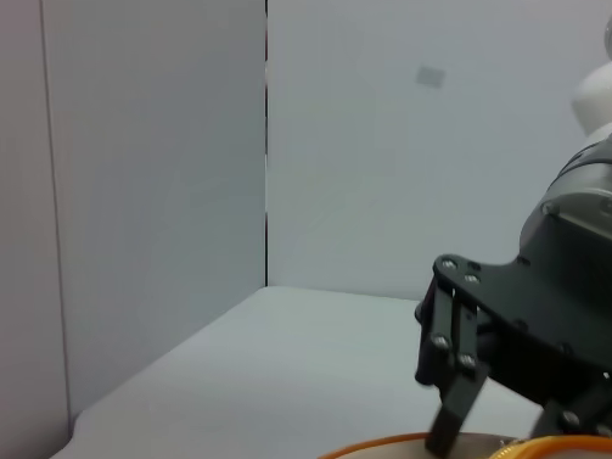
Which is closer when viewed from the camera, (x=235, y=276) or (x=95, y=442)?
(x=95, y=442)

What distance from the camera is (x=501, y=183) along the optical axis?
87.1cm

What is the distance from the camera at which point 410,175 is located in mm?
905

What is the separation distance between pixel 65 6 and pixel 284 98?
1.320 feet

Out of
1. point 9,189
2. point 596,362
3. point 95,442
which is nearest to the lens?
point 596,362

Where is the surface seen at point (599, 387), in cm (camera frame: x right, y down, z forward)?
(10.2, 5.5, 26.2)

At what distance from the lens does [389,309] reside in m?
0.882

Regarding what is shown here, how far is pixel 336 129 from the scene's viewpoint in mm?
923

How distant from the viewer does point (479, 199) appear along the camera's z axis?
2.896 ft

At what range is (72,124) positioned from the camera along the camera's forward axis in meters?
0.581

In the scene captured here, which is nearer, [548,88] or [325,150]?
[548,88]

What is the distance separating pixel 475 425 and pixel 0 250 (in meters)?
0.389

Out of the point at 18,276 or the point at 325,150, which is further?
the point at 325,150

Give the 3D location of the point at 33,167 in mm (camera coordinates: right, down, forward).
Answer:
(-198, -45, 542)

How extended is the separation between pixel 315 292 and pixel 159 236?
292mm

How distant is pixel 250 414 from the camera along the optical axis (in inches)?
24.46

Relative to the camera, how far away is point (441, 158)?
2.917ft

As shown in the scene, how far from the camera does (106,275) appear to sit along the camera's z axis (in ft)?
2.098

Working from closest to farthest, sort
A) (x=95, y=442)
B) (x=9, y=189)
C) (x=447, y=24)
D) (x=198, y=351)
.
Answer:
(x=9, y=189) < (x=95, y=442) < (x=198, y=351) < (x=447, y=24)

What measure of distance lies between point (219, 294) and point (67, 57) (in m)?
0.362

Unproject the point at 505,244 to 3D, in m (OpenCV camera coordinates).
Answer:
(0.236, 0.017, 0.883)

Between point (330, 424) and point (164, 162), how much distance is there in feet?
0.971

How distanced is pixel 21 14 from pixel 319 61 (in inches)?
17.78
